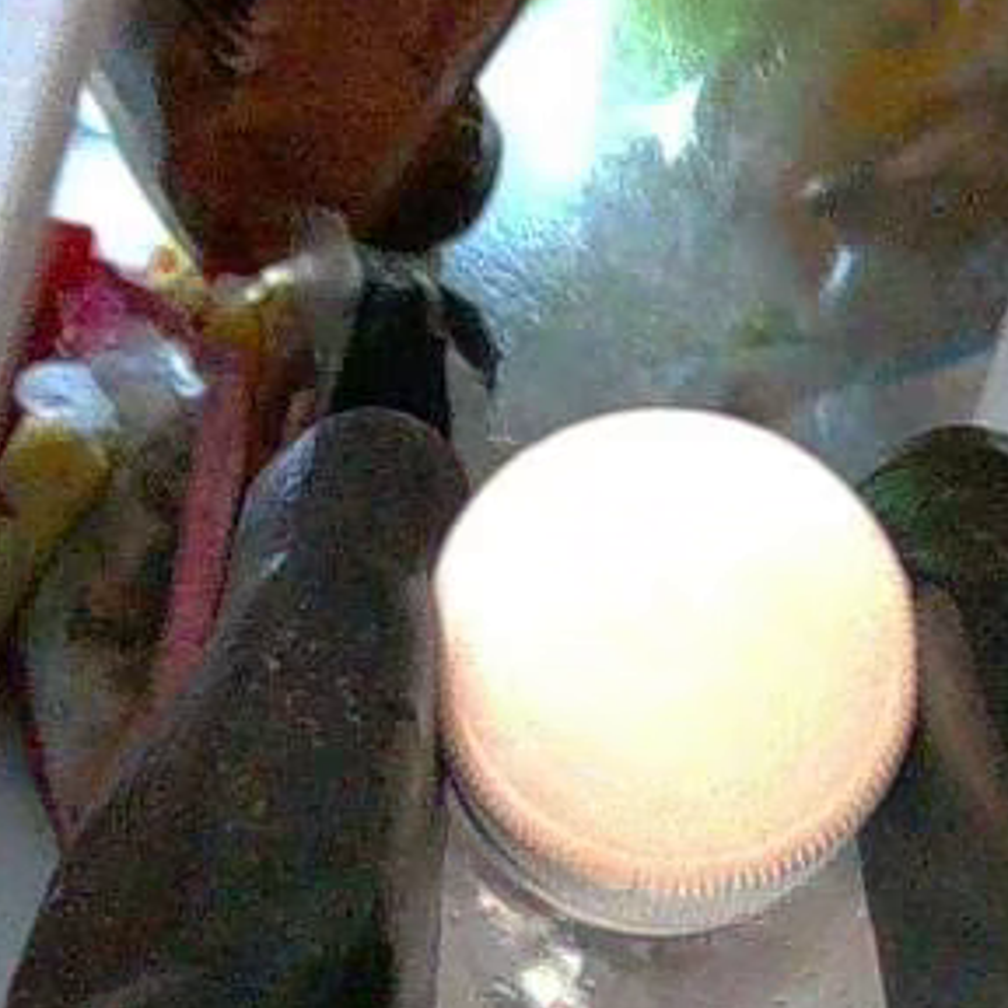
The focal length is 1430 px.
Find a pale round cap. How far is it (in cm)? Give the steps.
Location: (673, 607)
Edges: (675, 411), (675, 929)
Size in the image = 929 - 411 = 518 px
Actual size ≈ 3.0 cm
Distance = focal length · actual size / size in the image = 1430 · 3.0 / 518 = 8.3 cm
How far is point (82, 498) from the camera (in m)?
0.471
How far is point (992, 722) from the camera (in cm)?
7.2
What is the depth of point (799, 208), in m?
0.399
